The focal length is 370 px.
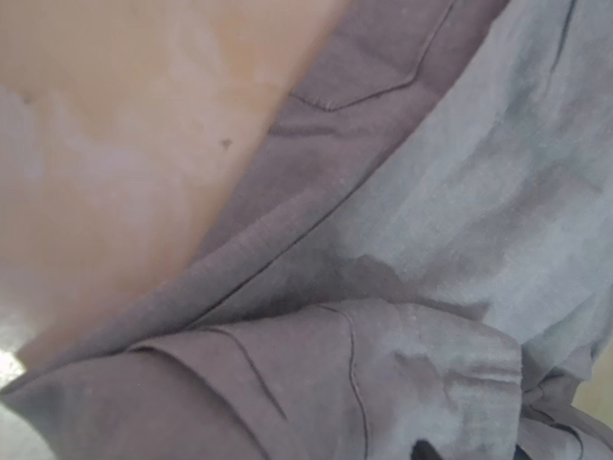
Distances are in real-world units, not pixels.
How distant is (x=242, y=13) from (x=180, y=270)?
0.232 feet

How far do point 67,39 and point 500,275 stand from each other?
0.15m

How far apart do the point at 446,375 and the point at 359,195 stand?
6.6 cm

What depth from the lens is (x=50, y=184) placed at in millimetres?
93

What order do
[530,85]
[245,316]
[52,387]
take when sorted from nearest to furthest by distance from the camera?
1. [52,387]
2. [245,316]
3. [530,85]

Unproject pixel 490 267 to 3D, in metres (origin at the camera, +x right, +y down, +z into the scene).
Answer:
(0.070, 0.014, 0.138)

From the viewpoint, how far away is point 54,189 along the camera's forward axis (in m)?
0.09

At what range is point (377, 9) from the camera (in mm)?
117

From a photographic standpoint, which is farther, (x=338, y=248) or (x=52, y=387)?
(x=338, y=248)

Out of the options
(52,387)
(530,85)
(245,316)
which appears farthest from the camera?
(530,85)

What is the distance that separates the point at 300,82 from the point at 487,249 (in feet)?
0.29

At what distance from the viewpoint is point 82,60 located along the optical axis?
0.09m

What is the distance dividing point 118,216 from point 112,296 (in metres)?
0.02

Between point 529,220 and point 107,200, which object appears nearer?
point 107,200

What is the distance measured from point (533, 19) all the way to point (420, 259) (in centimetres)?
8.1

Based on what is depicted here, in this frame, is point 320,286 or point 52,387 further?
point 320,286

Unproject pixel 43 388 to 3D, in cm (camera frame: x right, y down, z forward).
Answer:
(-6.2, 3.5, 8.6)

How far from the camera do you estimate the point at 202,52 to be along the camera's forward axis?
0.10 metres

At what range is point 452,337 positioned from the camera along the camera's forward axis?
124 millimetres

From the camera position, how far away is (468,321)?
0.428 feet

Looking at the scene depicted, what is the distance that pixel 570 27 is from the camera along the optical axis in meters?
0.13

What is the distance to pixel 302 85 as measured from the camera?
0.380 ft

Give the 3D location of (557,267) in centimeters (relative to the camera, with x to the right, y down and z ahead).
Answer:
(10.3, 1.5, 15.0)
